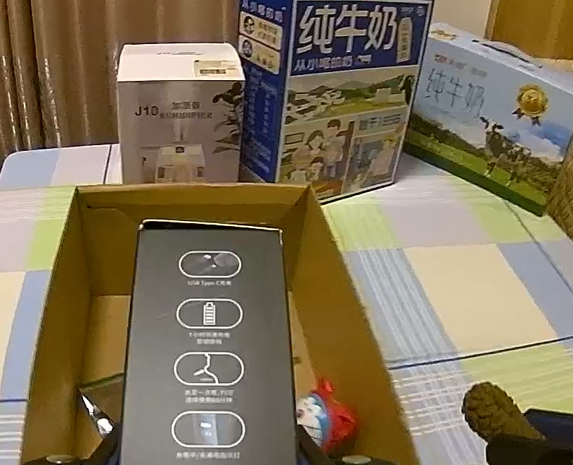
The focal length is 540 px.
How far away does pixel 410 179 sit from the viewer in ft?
2.632

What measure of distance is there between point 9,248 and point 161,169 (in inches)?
7.78

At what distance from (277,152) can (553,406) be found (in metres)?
0.403

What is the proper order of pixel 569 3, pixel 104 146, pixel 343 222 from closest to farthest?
pixel 343 222 < pixel 104 146 < pixel 569 3

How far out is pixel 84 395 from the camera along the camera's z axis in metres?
0.402

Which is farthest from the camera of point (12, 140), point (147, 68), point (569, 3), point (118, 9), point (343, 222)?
point (12, 140)

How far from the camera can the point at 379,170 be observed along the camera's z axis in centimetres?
74.0

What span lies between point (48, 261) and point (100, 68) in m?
1.117

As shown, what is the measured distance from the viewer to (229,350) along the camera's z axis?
0.422ft

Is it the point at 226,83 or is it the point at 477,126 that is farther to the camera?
the point at 477,126

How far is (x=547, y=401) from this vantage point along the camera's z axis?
0.483m

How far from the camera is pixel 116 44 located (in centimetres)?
145.3

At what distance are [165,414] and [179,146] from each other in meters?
0.496

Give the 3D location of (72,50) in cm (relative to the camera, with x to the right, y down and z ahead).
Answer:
(-60.4, -55.3, 143.3)

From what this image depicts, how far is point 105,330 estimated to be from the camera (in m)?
0.482

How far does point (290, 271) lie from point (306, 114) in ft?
0.605

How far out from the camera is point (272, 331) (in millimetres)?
135

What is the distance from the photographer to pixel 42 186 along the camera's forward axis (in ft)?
2.181

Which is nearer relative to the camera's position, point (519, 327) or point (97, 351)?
point (97, 351)

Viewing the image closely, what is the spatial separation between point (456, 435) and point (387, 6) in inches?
18.15

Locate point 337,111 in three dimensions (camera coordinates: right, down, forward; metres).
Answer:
(0.061, -0.144, 0.628)

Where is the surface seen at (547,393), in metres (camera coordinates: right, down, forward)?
(0.273, 0.154, 0.490)

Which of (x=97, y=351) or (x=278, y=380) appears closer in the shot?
(x=278, y=380)
